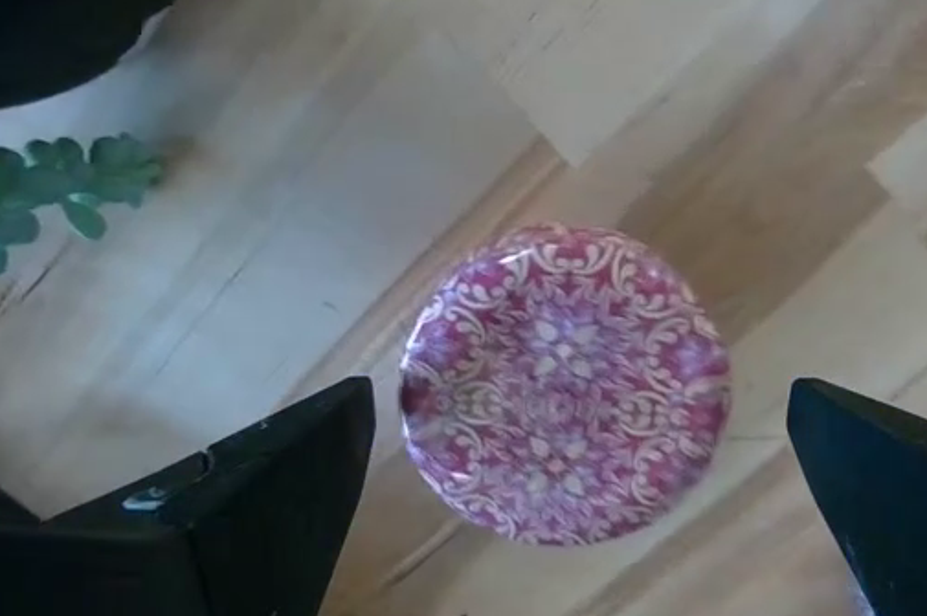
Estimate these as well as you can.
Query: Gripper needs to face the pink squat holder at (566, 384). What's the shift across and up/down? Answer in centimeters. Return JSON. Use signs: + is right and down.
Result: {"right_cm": -0.3, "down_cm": -0.5}
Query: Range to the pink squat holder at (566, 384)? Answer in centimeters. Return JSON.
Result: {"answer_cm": 10.9}
